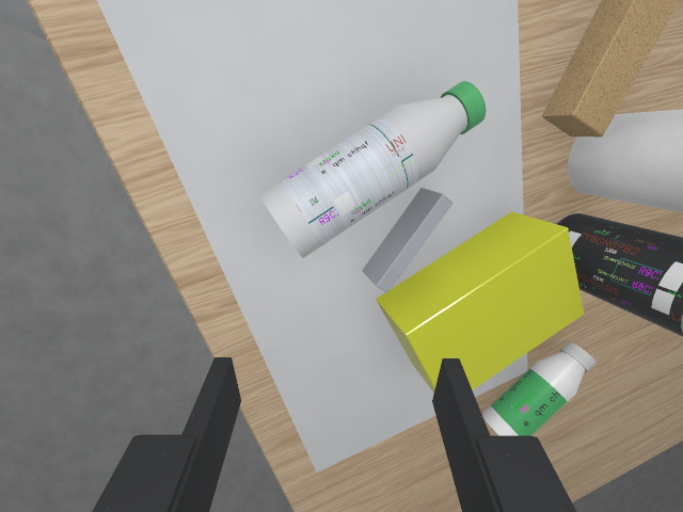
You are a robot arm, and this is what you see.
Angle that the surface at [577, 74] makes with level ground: 90 deg
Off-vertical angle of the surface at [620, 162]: 1 deg
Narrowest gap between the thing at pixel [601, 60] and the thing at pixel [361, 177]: 8.1 cm
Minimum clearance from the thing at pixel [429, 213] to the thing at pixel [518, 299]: 2.0 cm
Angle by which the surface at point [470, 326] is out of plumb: 90 deg
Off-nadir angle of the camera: 26 deg
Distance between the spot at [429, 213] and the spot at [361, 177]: 6.7 cm
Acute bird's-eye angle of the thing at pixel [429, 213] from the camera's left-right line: 54 deg
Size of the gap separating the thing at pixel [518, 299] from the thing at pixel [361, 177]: 8.0 cm
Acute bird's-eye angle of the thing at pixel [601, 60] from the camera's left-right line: 67 deg
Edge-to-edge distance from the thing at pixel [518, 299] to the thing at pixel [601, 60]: 7.7 cm
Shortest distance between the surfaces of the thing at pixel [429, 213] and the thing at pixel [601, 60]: 11.3 cm
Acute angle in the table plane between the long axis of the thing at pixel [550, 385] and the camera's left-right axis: 43 deg
